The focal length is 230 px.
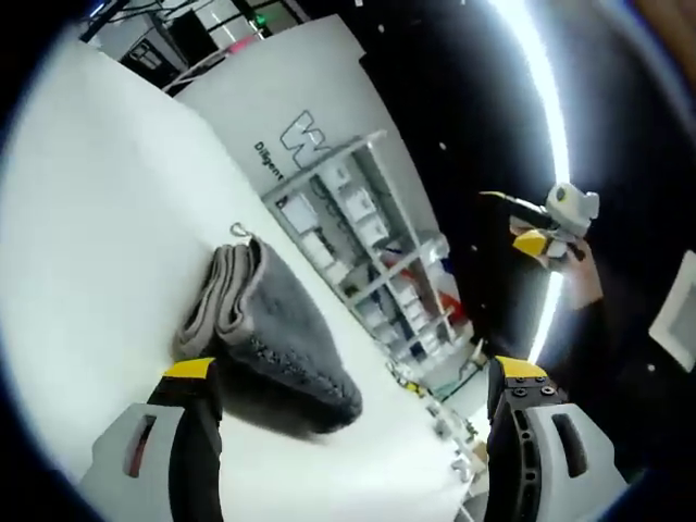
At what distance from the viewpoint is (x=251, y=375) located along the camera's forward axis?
5.74 inches

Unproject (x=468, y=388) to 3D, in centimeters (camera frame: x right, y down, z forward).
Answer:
(311.4, 346.1, 489.7)

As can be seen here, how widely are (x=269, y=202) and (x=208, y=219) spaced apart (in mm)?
2025

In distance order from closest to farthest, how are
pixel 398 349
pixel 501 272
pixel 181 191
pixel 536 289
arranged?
1. pixel 181 191
2. pixel 536 289
3. pixel 501 272
4. pixel 398 349

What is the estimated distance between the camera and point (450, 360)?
538.0cm

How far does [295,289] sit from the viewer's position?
23.6cm

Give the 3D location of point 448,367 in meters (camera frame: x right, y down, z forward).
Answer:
(2.565, 2.851, 5.264)

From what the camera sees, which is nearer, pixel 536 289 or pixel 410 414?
pixel 410 414

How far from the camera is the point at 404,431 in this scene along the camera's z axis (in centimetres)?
44.8

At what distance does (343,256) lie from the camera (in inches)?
133.17

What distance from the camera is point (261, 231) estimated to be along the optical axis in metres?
0.61

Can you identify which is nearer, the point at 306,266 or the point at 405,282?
the point at 306,266

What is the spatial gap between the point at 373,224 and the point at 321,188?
870 mm

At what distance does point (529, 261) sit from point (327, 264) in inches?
110.43

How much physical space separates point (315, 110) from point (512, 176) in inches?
98.47

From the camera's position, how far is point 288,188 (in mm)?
2104

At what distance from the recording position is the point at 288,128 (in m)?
2.42
